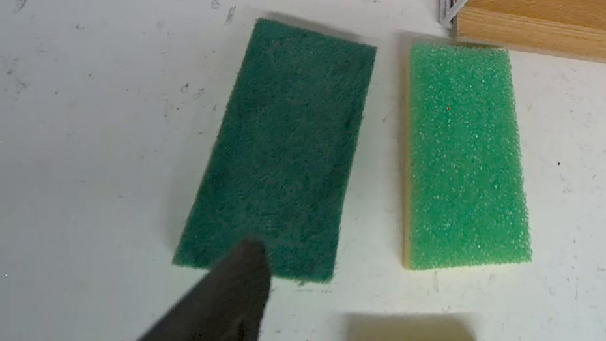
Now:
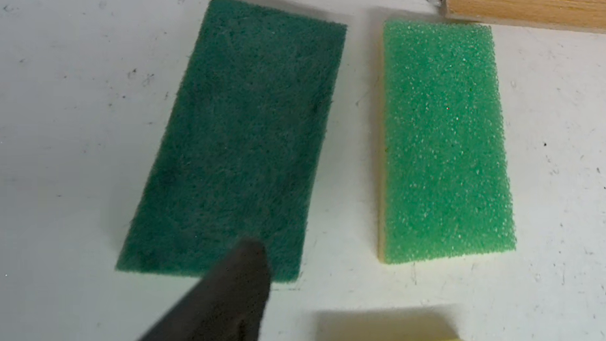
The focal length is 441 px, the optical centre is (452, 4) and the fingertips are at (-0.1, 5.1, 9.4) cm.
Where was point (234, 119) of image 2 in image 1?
[276, 131]
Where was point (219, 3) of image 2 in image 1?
[263, 25]
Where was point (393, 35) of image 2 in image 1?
[419, 57]
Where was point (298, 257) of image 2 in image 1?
[332, 259]
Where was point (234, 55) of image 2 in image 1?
[276, 72]
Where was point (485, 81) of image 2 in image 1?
[503, 101]
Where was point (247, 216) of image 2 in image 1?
[287, 219]
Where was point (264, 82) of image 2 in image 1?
[303, 98]
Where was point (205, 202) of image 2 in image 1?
[250, 205]
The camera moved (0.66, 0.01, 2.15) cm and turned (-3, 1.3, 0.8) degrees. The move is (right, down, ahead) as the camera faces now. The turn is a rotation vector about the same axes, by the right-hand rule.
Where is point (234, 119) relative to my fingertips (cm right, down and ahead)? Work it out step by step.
Match in image 1: (276, 131)
Lens distortion: small
Without the rotation = (276, 131) rotated by (3, -1.3, -0.8) degrees = (268, 110)
Shift in x = 268 - 234 = 34 px
Pixels from centre = 268 - 452 = -184 px
Depth = (focal length * move right - pixels from centre * move ahead) / shift = (441 * 0.66 - (-184) * 2.15) / 34 = (291.06 - (-395.6)) / 34 = 686.66 / 34 = 20.2 cm
Right of the camera ≈ -10.0 cm
Down from the camera ≈ 5.0 cm
Offset = (right, down, depth) - fingertips = (-10.0, 5.0, 20.2) - (-0.1, 5.1, 9.4) = (-9.9, -0.1, 10.8) cm
Between the fingers? no
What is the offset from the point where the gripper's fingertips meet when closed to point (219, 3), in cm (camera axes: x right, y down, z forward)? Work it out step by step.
Match in image 1: (263, 25)
Lens distortion: small
Without the rotation = (263, 25) rotated by (3, -1.3, -0.8) degrees = (251, 5)
Shift in x = 251 - 219 = 32 px
Pixels from centre = 251 - 452 = -201 px
Depth = (focal length * move right - pixels from centre * move ahead) / shift = (441 * 0.66 - (-201) * 2.15) / 32 = (291.06 - (-432.15)) / 32 = 723.21 / 32 = 22.6 cm
Right of the camera = (x - centre x) * depth / focal length = (219 - 452) * 22.6 / 441 = -11.9 cm
Down from the camera = (y - centre y) * depth / focal length = (3 - 4) * 22.6 / 441 = -0.1 cm
Offset = (right, down, depth) - fingertips = (-11.9, -0.1, 22.6) - (-0.1, 5.1, 9.4) = (-11.8, -5.2, 13.2) cm
Between the fingers? no
